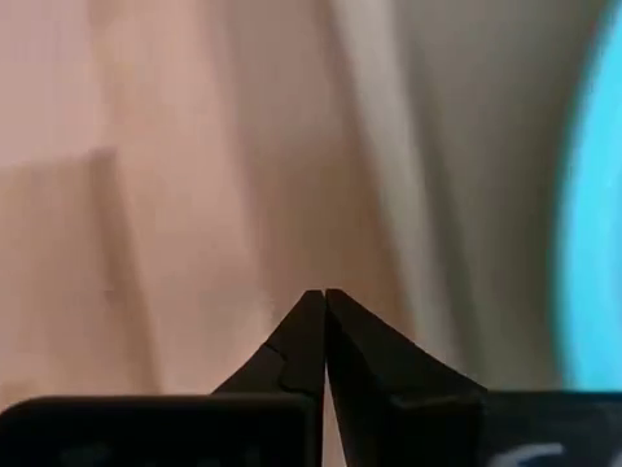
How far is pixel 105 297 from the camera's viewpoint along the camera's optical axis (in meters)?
0.134

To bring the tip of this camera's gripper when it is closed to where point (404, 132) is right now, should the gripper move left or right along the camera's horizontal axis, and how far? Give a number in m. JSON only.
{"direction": "right", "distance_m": 0.023}

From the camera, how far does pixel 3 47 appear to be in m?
0.128

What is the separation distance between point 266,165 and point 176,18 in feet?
0.171

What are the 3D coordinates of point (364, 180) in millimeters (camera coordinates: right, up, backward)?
(16, 16, -126)

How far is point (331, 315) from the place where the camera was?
0.088 meters

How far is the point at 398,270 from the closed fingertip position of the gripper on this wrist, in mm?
29

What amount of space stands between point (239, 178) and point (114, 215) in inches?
1.68

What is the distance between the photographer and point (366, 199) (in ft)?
0.413

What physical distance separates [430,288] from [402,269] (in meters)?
0.010

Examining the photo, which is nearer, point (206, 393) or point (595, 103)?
point (595, 103)

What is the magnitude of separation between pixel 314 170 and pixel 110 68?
71 mm

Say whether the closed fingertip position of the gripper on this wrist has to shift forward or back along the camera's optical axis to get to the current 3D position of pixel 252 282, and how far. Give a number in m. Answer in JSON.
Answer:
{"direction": "forward", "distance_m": 0.022}

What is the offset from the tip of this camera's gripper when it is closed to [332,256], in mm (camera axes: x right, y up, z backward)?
(2, 12, -19)

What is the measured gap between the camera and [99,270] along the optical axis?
0.438 ft

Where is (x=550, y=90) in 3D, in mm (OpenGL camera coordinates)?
(67, 40, -120)

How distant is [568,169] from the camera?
0.392 ft

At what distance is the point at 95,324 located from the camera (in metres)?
0.137

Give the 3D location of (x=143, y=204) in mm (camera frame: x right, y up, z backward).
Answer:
(-53, 9, -130)

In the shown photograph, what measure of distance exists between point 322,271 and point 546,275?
0.213 ft

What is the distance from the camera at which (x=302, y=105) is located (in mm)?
125

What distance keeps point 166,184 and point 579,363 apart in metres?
0.132

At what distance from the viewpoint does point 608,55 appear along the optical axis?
113 millimetres
